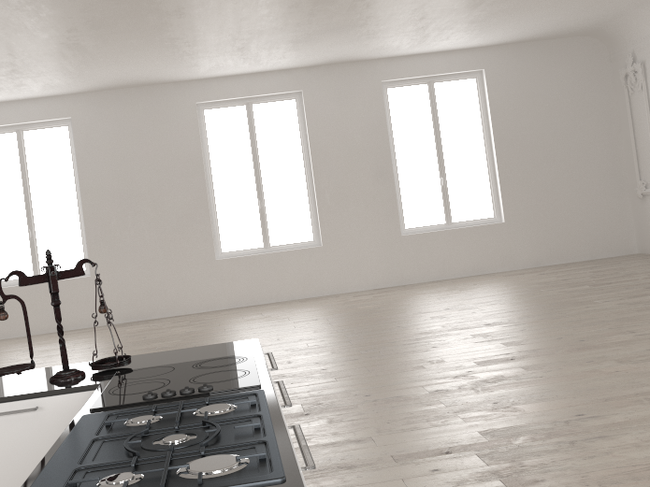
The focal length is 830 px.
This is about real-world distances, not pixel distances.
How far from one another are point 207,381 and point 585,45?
43.3 feet

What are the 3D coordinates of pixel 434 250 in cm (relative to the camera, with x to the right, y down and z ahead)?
(183, 10, 1404)

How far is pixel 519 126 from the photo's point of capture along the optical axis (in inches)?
558

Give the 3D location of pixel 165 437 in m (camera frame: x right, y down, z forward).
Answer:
(-0.38, 0.46, 1.97)

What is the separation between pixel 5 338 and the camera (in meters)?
13.2

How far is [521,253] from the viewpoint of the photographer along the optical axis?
14220 millimetres

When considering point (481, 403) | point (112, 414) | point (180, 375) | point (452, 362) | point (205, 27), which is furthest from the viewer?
point (205, 27)

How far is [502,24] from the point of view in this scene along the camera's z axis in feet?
40.5

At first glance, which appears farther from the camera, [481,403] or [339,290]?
[339,290]

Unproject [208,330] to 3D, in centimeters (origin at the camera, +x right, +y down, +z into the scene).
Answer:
(-157, 117, 1111)

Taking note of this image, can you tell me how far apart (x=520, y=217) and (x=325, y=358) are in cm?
727

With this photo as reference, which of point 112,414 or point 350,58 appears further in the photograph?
point 350,58

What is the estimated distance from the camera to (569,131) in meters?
14.3

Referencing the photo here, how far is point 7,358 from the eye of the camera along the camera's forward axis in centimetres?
1073

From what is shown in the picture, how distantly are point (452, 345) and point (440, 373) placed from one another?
1.20 meters

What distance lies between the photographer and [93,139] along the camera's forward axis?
1329 cm

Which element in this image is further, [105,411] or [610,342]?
[610,342]

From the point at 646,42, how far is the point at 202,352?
1186cm

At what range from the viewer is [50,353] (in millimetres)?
10664

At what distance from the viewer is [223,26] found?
10.1m

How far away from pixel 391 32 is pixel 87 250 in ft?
19.8

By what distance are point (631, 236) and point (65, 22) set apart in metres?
10.1

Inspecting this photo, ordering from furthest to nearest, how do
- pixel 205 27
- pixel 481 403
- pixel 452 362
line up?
pixel 205 27 > pixel 452 362 > pixel 481 403
